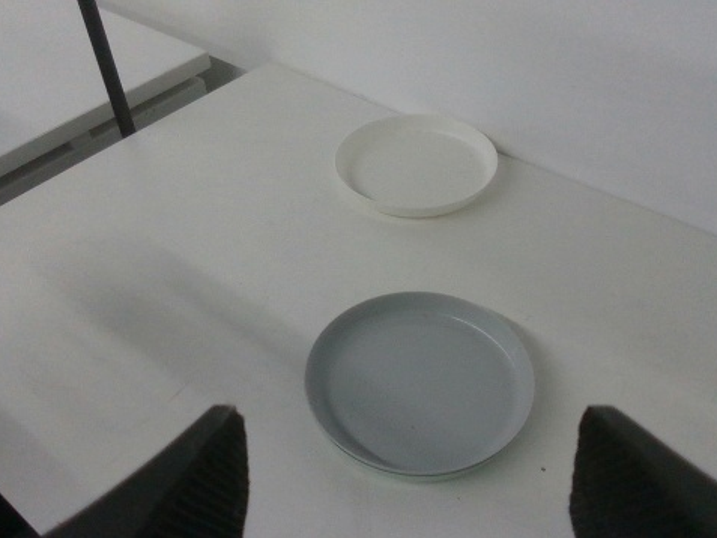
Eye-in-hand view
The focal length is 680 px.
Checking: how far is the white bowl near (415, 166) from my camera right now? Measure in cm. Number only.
77
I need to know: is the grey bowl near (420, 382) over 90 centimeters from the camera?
No.
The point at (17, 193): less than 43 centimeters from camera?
No.
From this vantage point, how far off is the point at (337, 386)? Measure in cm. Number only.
56
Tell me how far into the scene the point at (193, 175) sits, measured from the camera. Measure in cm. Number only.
80
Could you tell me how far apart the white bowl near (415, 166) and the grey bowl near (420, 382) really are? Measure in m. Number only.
0.30
